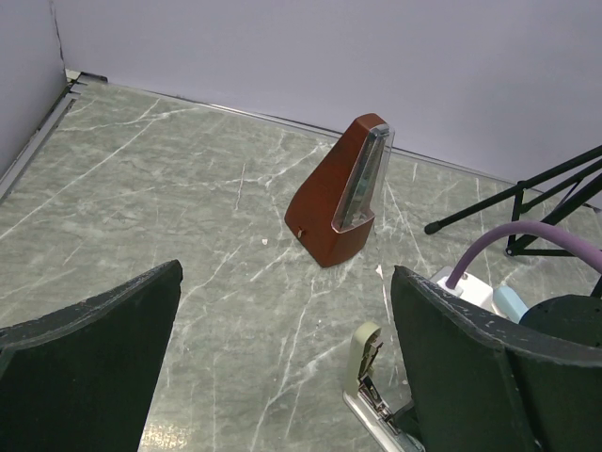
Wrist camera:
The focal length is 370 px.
Input: Do I correct left or right to get aligned with the brown metronome?
Output: right
Input: Would a 200 mm advance of the TCP along its approach vector fall short of the brown metronome? (Y/N)
Output: Y
